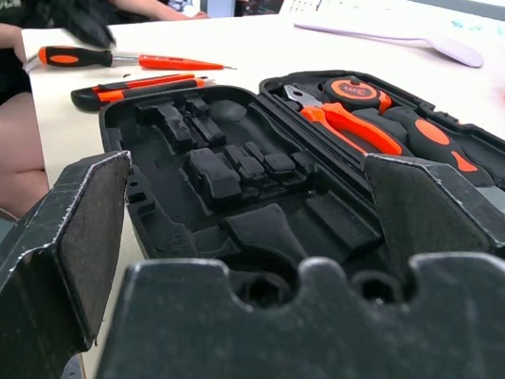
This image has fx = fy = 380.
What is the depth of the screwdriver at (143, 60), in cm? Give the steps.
Actual size: about 21.6 cm
Endpoints: (38, 55), (219, 64)
Size in pixels = sqrt((219 - 38)^2 + (64 - 55)^2) = 181 px
Distance from the camera = focal length * actual size / size in pixels = 380 * 21.6 / 181 = 45.3 cm
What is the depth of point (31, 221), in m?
0.062
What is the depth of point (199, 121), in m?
0.329
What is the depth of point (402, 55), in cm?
56.6
